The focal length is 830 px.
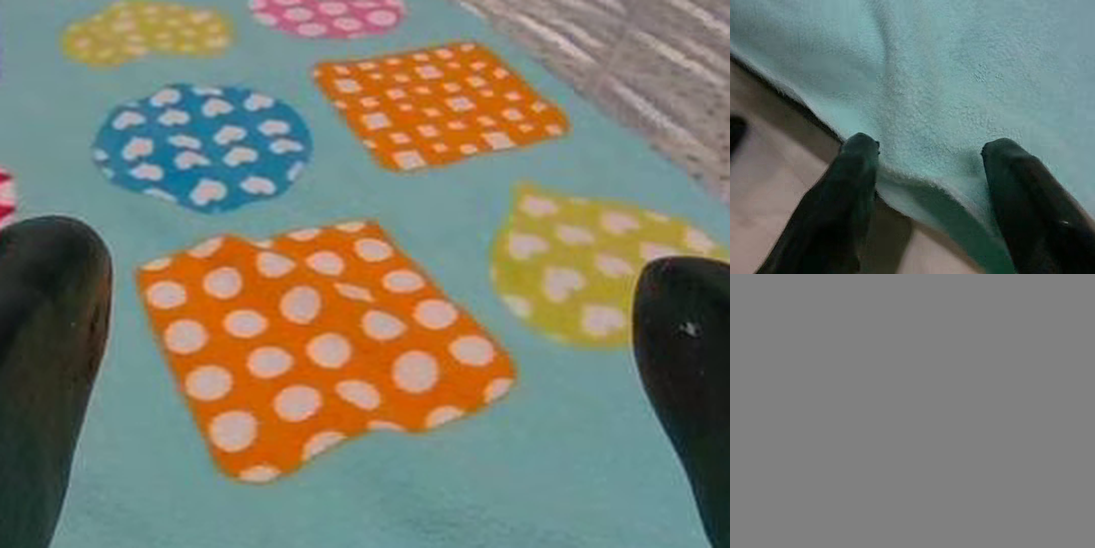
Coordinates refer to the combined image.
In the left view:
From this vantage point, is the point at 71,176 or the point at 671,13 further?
the point at 671,13

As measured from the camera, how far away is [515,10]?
2.280 ft

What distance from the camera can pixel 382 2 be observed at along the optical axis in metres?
0.675

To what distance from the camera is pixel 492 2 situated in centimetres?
70.4

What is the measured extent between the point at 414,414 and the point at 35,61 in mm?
389

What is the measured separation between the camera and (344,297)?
0.390 metres

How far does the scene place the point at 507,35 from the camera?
65.5cm

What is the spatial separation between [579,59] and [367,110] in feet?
0.637

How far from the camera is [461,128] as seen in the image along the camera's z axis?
52.2 centimetres

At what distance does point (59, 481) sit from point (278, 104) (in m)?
0.466

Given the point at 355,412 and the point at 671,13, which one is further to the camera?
the point at 671,13

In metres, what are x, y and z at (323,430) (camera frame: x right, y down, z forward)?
(-0.017, 0.061, 0.330)

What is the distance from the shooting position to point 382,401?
34.4 cm

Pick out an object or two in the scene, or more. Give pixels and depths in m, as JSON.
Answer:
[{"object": "blanket", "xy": [335, 143], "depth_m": 0.501}]

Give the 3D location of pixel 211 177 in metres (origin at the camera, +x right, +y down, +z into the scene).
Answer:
(-0.087, -0.055, 0.462)

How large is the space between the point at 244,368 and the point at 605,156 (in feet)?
0.895

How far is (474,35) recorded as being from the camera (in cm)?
63.2

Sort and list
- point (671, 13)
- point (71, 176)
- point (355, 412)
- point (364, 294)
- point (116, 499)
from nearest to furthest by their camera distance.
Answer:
point (116, 499), point (355, 412), point (364, 294), point (71, 176), point (671, 13)
